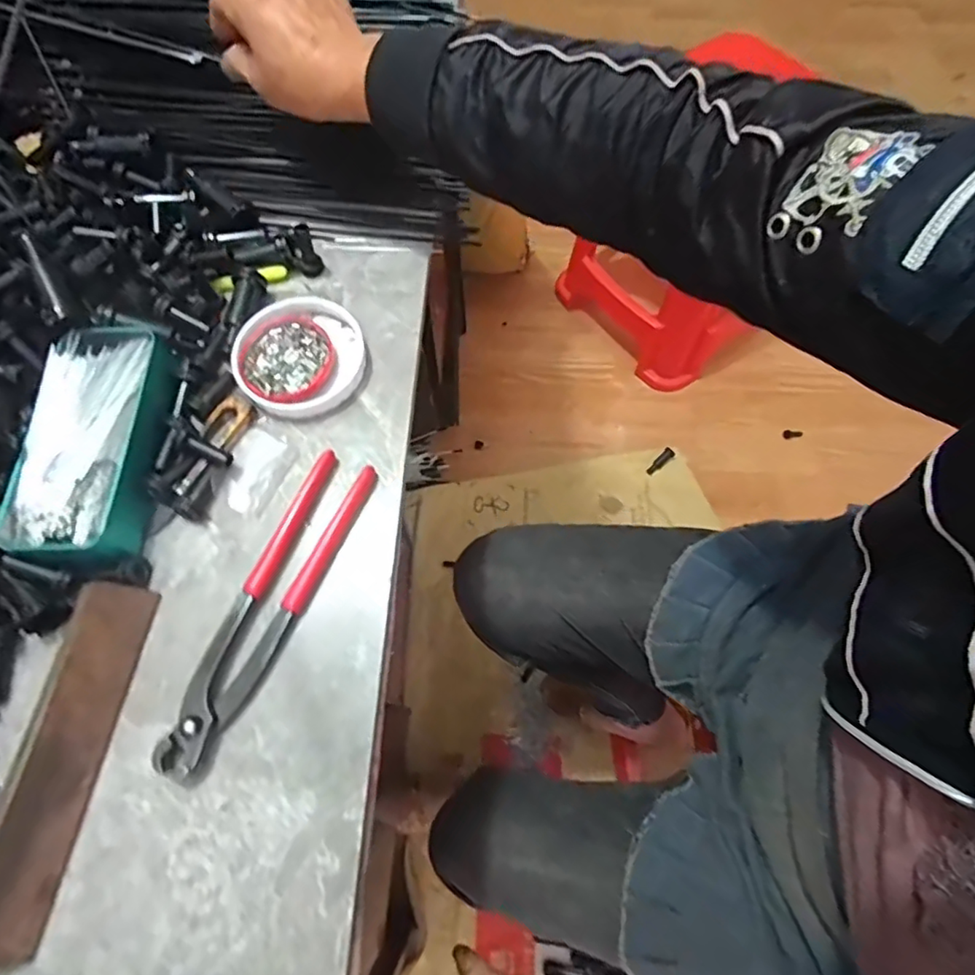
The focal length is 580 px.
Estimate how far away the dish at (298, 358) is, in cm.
40.1
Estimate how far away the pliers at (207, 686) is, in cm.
34.5
